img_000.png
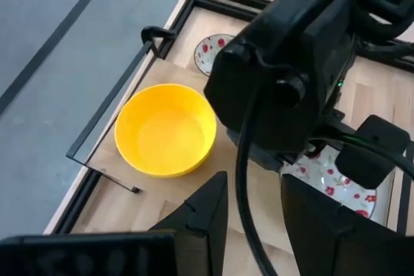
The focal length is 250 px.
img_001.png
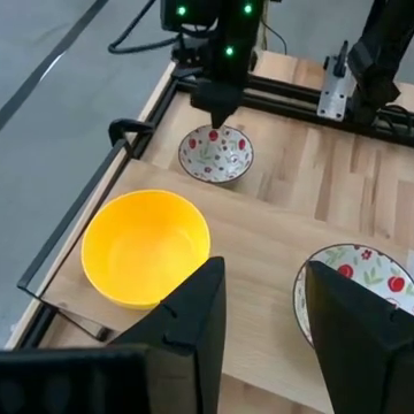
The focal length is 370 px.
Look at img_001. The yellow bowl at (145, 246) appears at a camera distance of 42 centimetres.
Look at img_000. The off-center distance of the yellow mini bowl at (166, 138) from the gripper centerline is 11 centimetres to the left.
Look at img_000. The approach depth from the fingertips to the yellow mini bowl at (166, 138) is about 24 centimetres.
